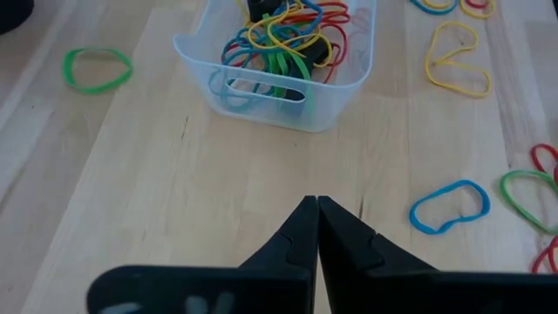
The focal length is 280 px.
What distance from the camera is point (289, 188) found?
0.241m

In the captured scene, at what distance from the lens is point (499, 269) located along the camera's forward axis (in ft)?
0.740

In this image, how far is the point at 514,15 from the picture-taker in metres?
0.336

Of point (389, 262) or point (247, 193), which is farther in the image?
point (247, 193)

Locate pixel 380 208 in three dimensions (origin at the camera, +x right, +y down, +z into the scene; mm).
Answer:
(84, 41, 238)

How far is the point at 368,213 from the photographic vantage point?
23.7cm

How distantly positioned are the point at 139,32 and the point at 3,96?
13.5 cm

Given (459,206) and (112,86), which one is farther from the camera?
(112,86)

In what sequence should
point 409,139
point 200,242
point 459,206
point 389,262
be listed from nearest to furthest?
point 389,262 → point 200,242 → point 459,206 → point 409,139

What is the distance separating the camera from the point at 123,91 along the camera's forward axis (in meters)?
0.268

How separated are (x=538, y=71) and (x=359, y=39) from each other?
198mm

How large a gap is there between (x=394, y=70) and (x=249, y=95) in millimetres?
168

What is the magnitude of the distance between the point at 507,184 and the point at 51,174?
400mm

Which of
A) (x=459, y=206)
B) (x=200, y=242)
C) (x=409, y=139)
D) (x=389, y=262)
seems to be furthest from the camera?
(x=409, y=139)

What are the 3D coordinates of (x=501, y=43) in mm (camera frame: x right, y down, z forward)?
(250, -133, 317)

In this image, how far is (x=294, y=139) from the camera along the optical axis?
25.8cm

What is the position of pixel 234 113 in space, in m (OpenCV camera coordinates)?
(-0.044, -0.043, 0.262)

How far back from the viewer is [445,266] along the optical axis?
0.224 m

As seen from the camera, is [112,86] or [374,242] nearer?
[374,242]

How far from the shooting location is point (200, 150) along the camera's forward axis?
24.9 centimetres

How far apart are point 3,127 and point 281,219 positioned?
0.846 ft

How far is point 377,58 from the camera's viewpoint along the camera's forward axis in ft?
0.979
